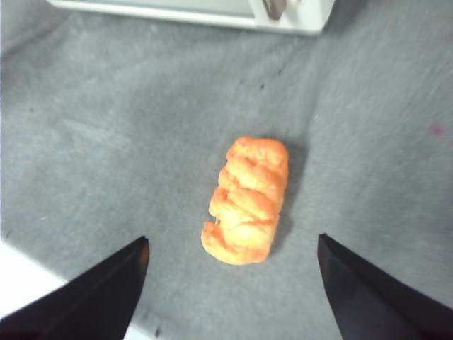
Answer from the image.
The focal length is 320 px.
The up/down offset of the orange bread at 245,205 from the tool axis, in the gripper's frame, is 45 millimeters down.
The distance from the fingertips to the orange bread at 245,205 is 127 millimeters.
